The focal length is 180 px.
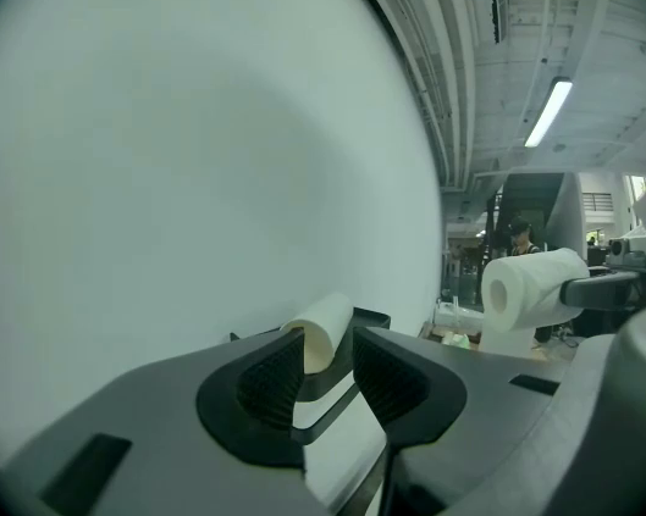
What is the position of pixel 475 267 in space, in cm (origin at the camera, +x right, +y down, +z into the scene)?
(410.9, 32.8, 412.5)

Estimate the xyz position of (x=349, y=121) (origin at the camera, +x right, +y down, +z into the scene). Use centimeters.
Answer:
(5.1, -26.5, 30.1)

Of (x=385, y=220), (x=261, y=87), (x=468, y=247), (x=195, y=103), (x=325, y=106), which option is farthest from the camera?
(x=468, y=247)

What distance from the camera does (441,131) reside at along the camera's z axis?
1.771m

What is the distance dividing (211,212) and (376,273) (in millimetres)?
368

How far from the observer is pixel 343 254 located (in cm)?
30.2

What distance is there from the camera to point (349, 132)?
30.1cm

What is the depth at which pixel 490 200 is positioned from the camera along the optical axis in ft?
11.777

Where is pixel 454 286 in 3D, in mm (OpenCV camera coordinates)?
(3469, 793, 4238)

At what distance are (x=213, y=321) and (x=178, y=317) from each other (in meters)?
0.029

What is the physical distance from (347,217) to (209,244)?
22.3 centimetres

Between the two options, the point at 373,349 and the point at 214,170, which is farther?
the point at 214,170

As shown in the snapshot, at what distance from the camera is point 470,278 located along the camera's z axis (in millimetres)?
4135

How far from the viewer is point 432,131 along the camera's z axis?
1.816 m

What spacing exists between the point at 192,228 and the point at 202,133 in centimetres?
8.1

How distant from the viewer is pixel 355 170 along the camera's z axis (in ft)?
1.063

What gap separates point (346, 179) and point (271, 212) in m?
0.170

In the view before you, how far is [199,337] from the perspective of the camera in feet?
0.439

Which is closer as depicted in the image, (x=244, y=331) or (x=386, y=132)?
(x=244, y=331)

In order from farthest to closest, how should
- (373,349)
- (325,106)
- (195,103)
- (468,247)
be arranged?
(468,247), (325,106), (195,103), (373,349)

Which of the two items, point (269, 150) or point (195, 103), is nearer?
point (195, 103)

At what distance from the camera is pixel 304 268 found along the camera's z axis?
231 millimetres

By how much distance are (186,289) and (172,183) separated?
8.2 centimetres
